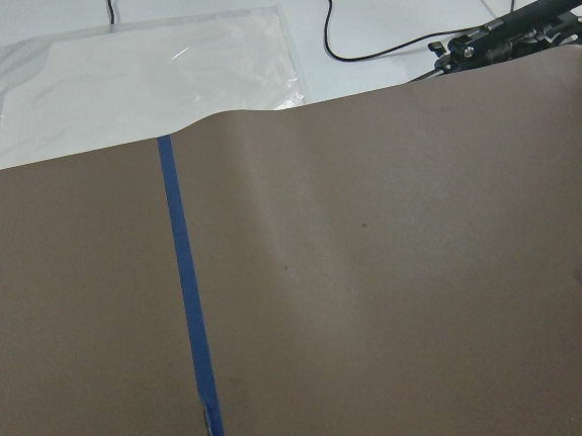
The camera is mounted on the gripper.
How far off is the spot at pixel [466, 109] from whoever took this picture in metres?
0.369 meters.
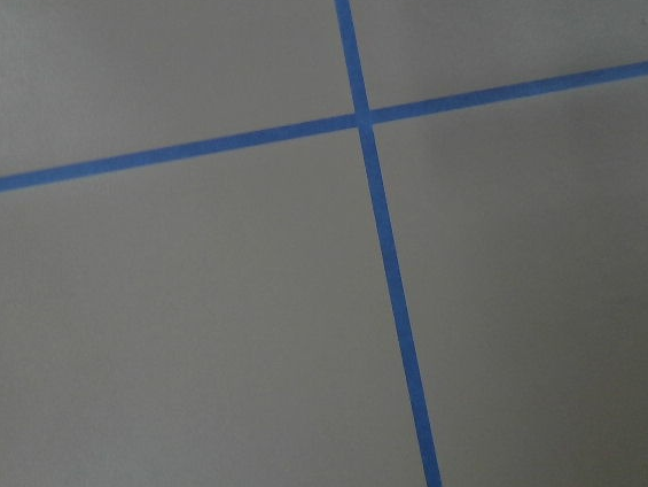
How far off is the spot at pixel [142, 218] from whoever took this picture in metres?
0.354 meters.
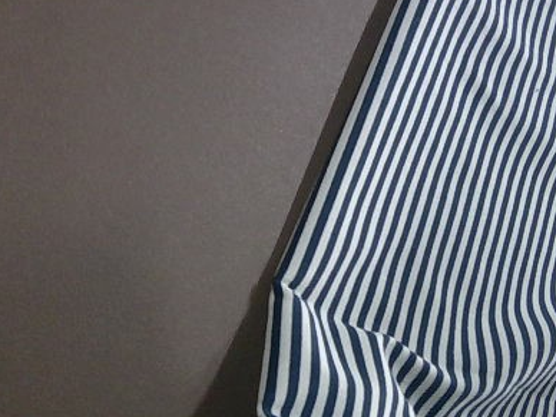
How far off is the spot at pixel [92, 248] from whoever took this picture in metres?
0.186 meters.
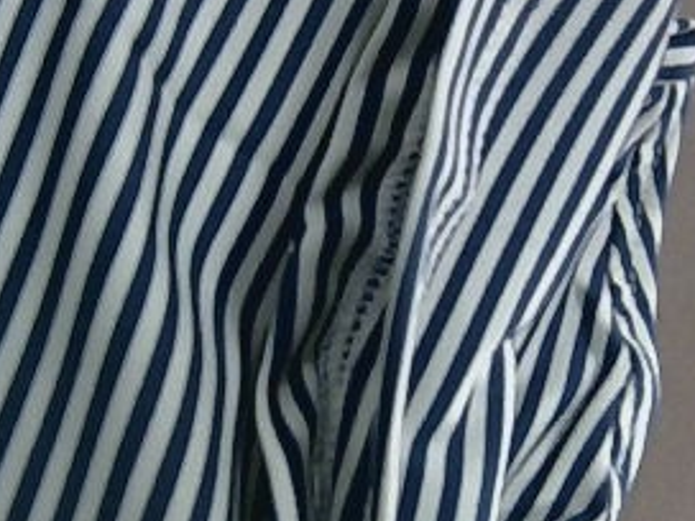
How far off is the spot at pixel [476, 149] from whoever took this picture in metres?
0.191 meters.
